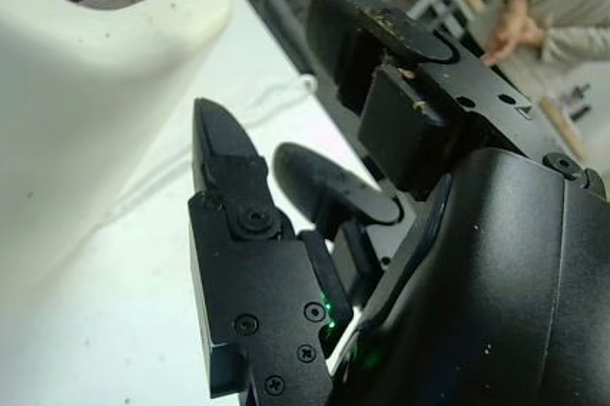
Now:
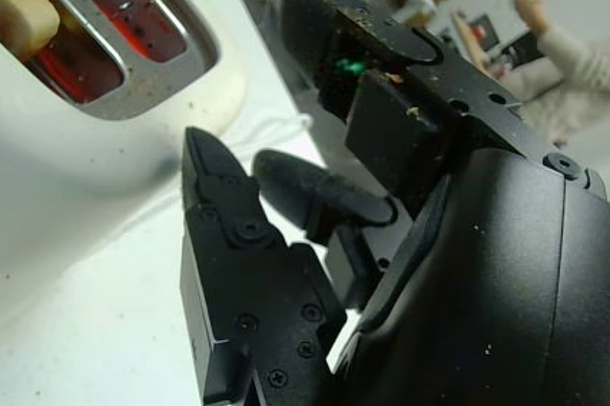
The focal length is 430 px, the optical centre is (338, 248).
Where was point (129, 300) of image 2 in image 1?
[160, 258]
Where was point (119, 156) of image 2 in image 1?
[108, 41]
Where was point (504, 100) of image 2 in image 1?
on the gripper
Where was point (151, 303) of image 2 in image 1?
[181, 260]
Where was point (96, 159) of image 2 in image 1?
[86, 42]
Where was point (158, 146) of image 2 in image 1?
[146, 38]
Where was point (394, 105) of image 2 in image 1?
on the gripper
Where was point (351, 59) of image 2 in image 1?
moved
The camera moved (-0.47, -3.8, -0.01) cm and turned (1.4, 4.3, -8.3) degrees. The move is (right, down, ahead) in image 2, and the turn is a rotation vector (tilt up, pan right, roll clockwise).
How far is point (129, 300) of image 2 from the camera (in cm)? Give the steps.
Same point in image 1: (160, 258)
Lens distortion: small
Without the rotation = (160, 258) rotated by (-1.4, -4.3, 8.3) degrees = (121, 240)
Disparity in y = 240 − 300 = -60 px
Pixels from centre = 240 − 248 = -8 px
Depth = (focal length × move down − pixels from centre × move ahead) / disparity = (430 × (-3.8) − (-8) × (-0.01)) / (-60) = (-1634 − 0.08) / (-60) = -1634.08 / (-60) = 27.2 cm
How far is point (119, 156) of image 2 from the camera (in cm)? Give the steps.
Same point in image 1: (108, 41)
Lens distortion: small
Without the rotation = (108, 41) rotated by (-1.4, -4.3, 8.3) degrees = (101, 11)
Disparity in y = 11 − 156 = -145 px
Pixels from centre = 11 − 248 = -237 px
Depth = (focal length × move down − pixels from centre × move ahead) / disparity = (430 × (-3.8) − (-237) × (-0.01)) / (-145) = (-1634 − 2.37) / (-145) = -1636.37 / (-145) = 11.3 cm
